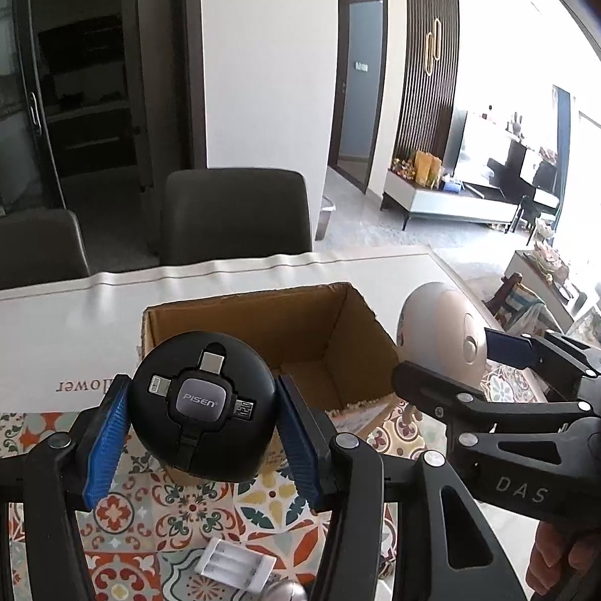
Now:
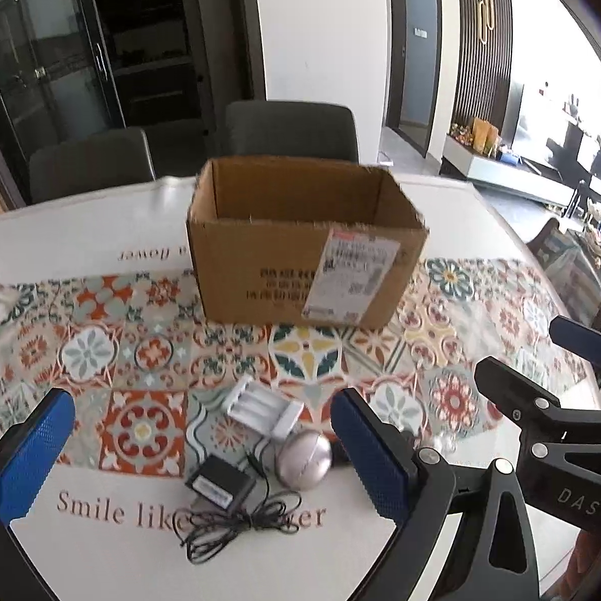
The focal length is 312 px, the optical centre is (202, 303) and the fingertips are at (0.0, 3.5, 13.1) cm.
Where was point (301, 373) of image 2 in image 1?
[270, 524]
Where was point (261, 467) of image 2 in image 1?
out of view
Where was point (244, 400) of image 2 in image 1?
[216, 560]
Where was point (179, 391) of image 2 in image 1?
[148, 554]
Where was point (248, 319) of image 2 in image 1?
[208, 477]
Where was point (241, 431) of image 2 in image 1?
[216, 586]
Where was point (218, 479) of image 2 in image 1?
out of view
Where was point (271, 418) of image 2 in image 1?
[245, 574]
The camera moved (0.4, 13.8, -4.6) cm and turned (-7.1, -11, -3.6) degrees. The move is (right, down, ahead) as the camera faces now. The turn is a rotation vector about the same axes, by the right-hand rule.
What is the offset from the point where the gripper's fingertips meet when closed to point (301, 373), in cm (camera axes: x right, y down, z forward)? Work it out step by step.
In image 1: (270, 524)
Lens distortion: too large to triangulate
Depth by eye: about 33.6 cm
Right of the camera: about 11.3 cm
Down from the camera: about 8.0 cm
From the fingertips = (right, down, depth) - fingertips = (11.3, 8.0, 33.6) - (0.0, 3.5, 13.1) = (11.3, 4.5, 20.5) cm
Would closing now pinch that exact spot? no
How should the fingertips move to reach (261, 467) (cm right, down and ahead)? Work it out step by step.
In image 1: out of view, so can't triangulate
Depth by eye: about 26.9 cm
Right of the camera: about 5.7 cm
Down from the camera: about 15.9 cm
From the fingertips = (right, down, depth) - fingertips = (5.7, 15.9, 26.9) - (0.0, 3.5, 13.1) = (5.7, 12.4, 13.8) cm
Would closing now pinch that exact spot? no
